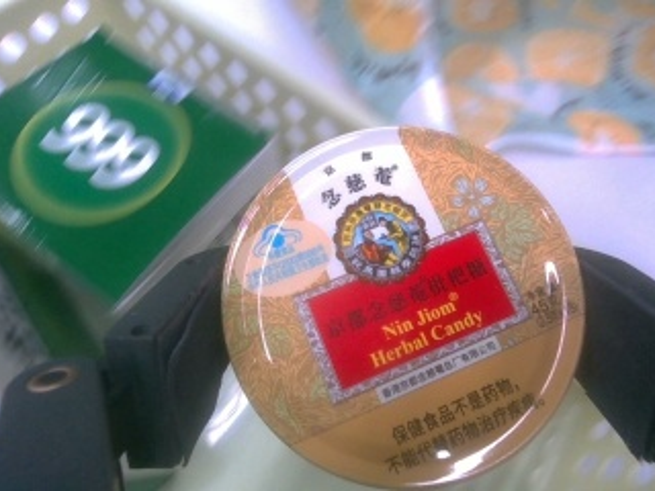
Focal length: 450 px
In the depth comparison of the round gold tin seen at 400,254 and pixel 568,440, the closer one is the round gold tin seen at 400,254.
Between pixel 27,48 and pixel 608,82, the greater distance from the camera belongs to pixel 608,82.
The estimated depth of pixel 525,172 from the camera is 9.5 inches.
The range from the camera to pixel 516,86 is 10.4 inches.
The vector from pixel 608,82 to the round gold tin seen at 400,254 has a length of 10.3 inches.
